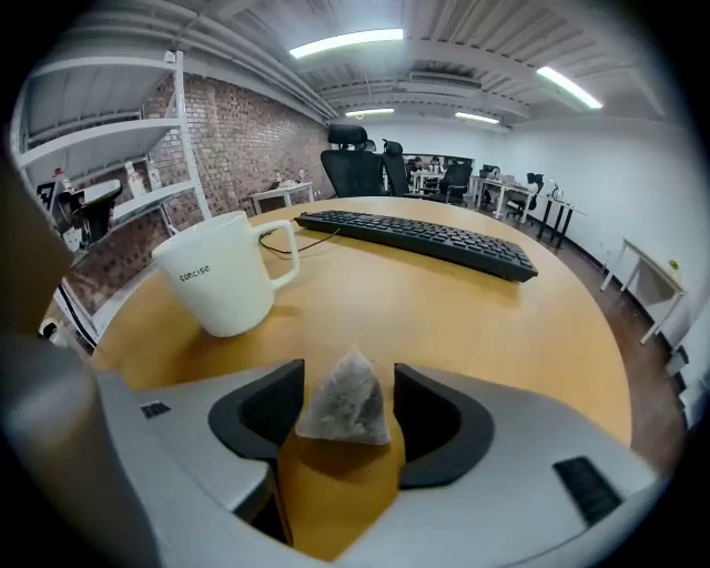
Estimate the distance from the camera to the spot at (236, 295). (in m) Around 0.12 meters
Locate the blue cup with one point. No blue cup visible
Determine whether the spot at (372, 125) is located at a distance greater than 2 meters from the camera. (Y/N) Y
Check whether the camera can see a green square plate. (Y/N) N
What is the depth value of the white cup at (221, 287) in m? Around 0.11 meters
